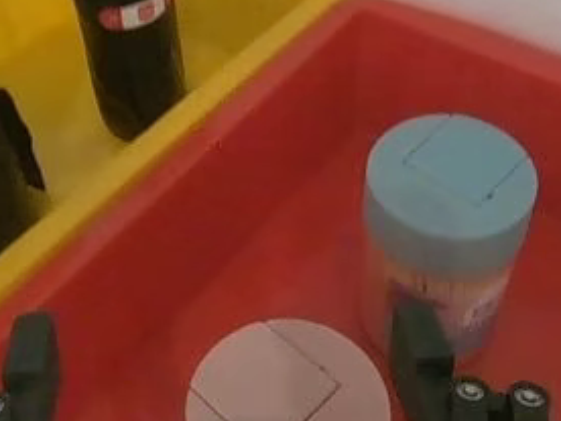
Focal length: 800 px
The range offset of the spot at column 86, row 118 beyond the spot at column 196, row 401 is 7 inches.
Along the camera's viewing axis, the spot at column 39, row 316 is 7 inches out.
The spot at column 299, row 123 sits 13 inches from the camera.
